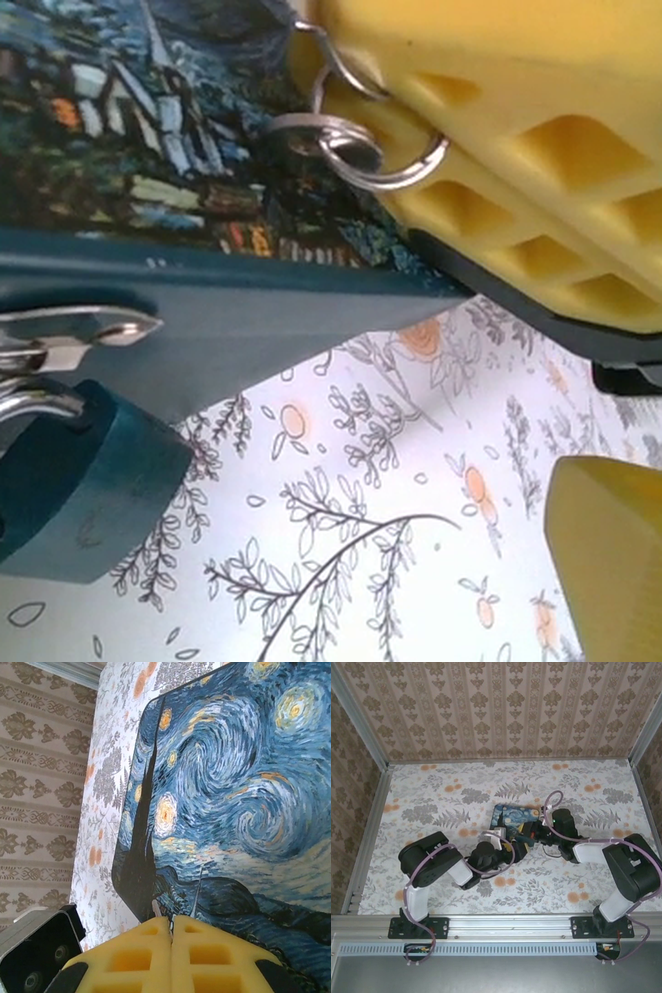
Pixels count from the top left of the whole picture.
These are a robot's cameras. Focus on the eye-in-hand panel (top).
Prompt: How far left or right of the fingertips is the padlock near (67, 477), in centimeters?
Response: left: 2.3

